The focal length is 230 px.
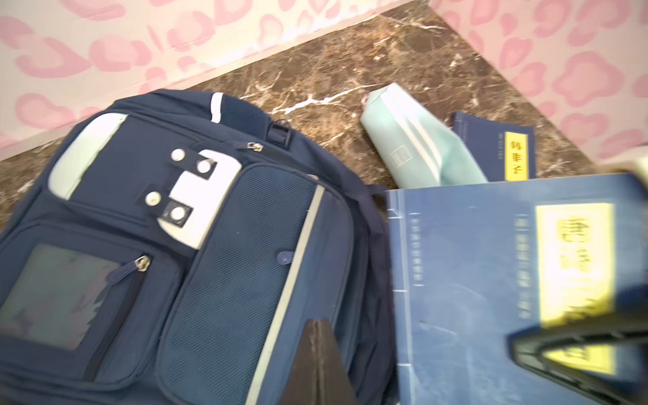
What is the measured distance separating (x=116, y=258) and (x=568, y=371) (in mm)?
371

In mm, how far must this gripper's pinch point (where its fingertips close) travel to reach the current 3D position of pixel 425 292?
104

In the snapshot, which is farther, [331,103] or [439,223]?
[331,103]

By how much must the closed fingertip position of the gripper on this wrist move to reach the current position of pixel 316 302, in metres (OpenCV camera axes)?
(0.001, 0.043, 0.131)

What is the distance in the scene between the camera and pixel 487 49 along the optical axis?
51.7 cm

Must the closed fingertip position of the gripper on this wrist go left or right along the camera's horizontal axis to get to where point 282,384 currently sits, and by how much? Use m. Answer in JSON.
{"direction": "left", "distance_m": 0.028}

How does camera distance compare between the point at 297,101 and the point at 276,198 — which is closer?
the point at 276,198

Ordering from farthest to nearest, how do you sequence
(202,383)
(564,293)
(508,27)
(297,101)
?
(508,27) → (297,101) → (202,383) → (564,293)

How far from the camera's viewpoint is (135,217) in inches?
9.26

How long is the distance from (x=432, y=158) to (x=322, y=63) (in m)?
0.273

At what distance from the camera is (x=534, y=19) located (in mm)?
436

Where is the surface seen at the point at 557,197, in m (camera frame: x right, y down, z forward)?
(0.153, -0.003, 0.143)

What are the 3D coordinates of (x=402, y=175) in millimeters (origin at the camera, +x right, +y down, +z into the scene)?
(124, -35, 325)

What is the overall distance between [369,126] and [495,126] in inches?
9.28

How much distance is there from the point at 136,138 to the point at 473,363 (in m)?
0.377

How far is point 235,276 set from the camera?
0.227m

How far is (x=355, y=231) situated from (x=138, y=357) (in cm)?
23.7

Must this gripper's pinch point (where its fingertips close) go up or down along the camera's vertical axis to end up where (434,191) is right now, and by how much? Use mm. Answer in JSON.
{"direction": "up", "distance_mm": 58}

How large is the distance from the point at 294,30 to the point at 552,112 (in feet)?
1.828

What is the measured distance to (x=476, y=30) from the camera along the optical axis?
1.697 feet

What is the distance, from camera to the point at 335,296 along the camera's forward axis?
9.03 inches

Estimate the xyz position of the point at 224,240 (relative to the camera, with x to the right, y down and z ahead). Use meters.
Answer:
(-0.095, 0.037, 0.236)

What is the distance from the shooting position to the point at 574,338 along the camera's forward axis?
130 mm

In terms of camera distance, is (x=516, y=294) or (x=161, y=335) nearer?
(x=516, y=294)

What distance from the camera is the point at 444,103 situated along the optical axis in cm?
42.5

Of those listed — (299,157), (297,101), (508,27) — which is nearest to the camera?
(299,157)

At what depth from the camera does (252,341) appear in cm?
21.1
